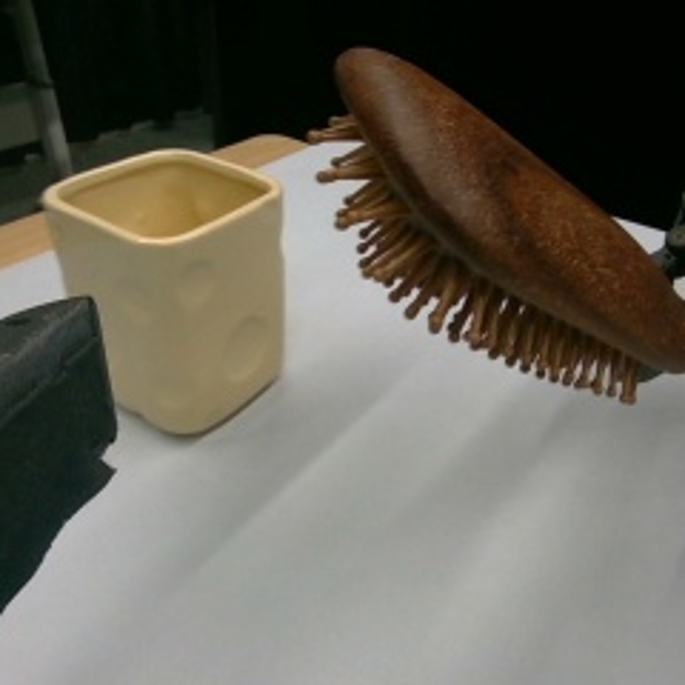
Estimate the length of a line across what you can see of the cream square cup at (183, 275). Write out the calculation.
Actual size ≈ 13.6 cm
Opposite edges: (149, 152), (224, 421)
Size in pixels = sqrt((224 - 149)^2 + (421 - 152)^2) = 279 px
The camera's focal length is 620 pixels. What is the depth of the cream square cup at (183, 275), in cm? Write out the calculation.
Distance from the camera = focal length * actual size / size in pixels = 620 * 13.6 / 279 = 30.2 cm
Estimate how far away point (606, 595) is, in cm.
25.1
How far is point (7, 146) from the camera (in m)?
1.63
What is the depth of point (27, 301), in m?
0.39
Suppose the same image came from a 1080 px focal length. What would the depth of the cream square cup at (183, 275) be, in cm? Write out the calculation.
Distance from the camera = focal length * actual size / size in pixels = 1080 * 13.6 / 279 = 52.6 cm
